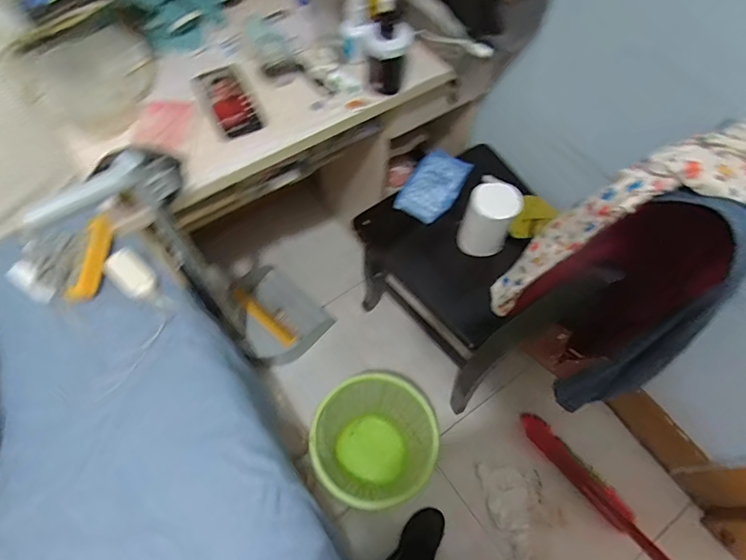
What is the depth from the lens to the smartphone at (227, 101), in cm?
76.6
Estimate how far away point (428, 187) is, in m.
1.07
